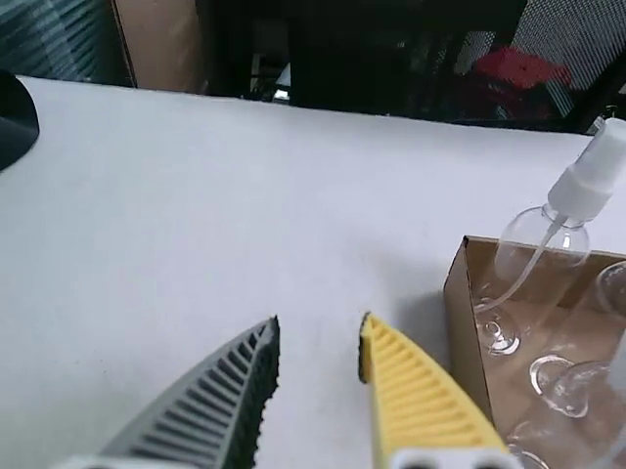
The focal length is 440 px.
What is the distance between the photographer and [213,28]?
1261 millimetres

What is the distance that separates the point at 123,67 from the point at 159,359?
0.901 m

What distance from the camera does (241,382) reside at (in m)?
0.099

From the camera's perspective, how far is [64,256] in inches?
12.18

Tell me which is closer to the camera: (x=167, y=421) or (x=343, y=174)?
(x=167, y=421)

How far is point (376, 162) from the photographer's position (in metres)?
0.412

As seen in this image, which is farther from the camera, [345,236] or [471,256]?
[345,236]

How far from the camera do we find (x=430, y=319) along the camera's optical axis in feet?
0.958

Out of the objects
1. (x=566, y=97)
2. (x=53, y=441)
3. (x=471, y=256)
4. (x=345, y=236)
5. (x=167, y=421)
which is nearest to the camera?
(x=167, y=421)

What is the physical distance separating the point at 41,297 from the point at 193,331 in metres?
0.102

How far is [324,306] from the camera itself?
0.965ft

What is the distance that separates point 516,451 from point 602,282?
0.125 metres

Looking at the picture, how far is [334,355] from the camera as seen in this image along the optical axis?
26.9cm

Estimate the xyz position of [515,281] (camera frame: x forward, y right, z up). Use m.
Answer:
(0.244, 0.112, -0.025)

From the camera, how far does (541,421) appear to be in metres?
0.249

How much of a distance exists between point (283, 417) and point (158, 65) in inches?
40.70

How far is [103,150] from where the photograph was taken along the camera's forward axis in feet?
1.302

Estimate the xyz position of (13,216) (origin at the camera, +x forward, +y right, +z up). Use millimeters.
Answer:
(333, -225, 15)

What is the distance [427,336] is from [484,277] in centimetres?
5.2

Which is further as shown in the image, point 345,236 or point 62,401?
point 345,236

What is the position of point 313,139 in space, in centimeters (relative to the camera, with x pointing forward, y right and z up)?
(43.3, 0.1, 9.6)

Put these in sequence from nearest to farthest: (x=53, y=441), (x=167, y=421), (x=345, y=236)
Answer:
(x=167, y=421) → (x=53, y=441) → (x=345, y=236)

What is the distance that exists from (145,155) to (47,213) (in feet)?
0.315
